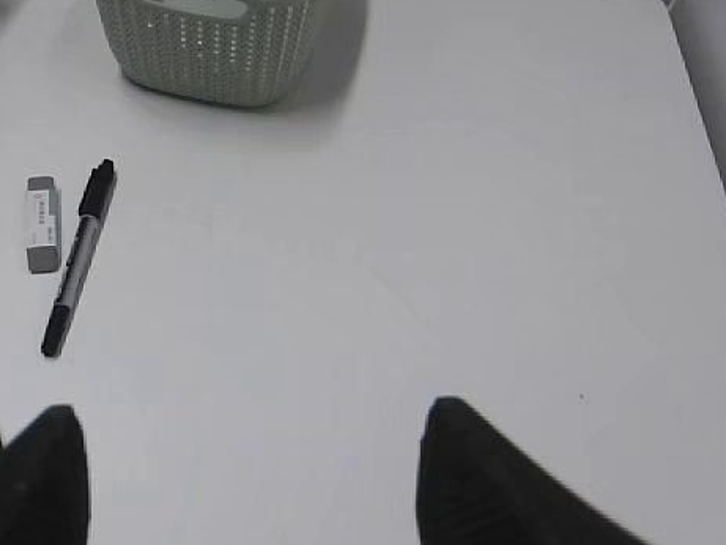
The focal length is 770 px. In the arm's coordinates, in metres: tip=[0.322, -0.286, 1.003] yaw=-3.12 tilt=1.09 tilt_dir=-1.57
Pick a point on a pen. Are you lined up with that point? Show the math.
Pen: pixel (103, 178)
Where the gripper would land if lowered vertically: below the image
Error right in the image ≈ -0.076 m
Error up in the image ≈ 0.286 m
Image right, in the arm's axes = (cos(yaw), sin(yaw)) = (cos(-3.12), sin(-3.12)) = (-1.000, -0.022)
Image up, in the arm's axes = (-sin(yaw), cos(yaw)) = (0.022, -1.000)
Move = error right · image right + error up · image up = -0.076 · (-1.000, -0.022) + 0.286 · (0.022, -1.000) = (0.082, -0.284) m
Goal = tip + move = (0.322, -0.286) + (0.082, -0.284) = (0.404, -0.570) m
Length of the move = √(0.082² + (-0.284)²) = 0.296 m
Lined up (within 0.02 m)? 0.296 ≥ 0.02, so no
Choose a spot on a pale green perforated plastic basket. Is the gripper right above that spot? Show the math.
Pale green perforated plastic basket: pixel (208, 25)
Where the gripper would land if lowered vertically: below the image
Error right in the image ≈ -0.016 m
Error up in the image ≈ 0.355 m
Image right, in the arm's axes = (cos(yaw), sin(yaw)) = (cos(-3.12), sin(-3.12)) = (-1.000, -0.022)
Image up, in the arm's axes = (-sin(yaw), cos(yaw)) = (0.022, -1.000)
Move = error right · image right + error up · image up = -0.016 · (-1.000, -0.022) + 0.355 · (0.022, -1.000) = (0.024, -0.355) m
Goal = tip + move = (0.322, -0.286) + (0.024, -0.355) = (0.346, -0.641) m
Length of the move = √(0.024² + (-0.355)²) = 0.356 m
Lined up (within 0.02 m)? 0.356 ≥ 0.02, so no
